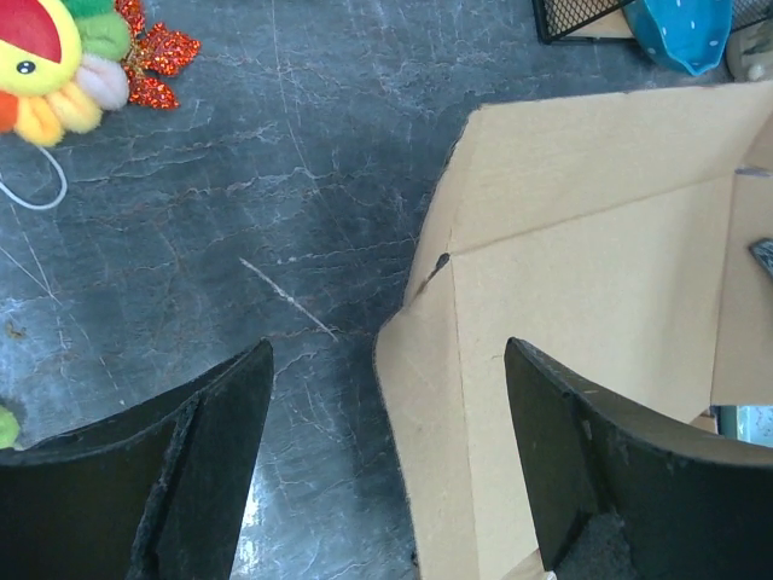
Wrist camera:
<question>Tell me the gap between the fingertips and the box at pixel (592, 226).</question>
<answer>The fingertips are 0.146 metres from the box at pixel (592, 226).</answer>
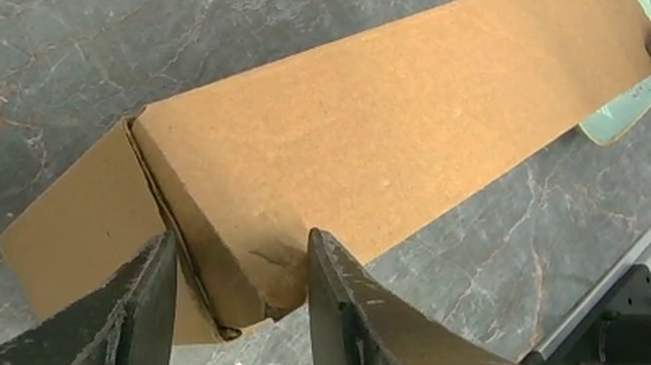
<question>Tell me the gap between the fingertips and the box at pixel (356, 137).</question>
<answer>The fingertips are 0.053 metres from the box at pixel (356, 137).</answer>
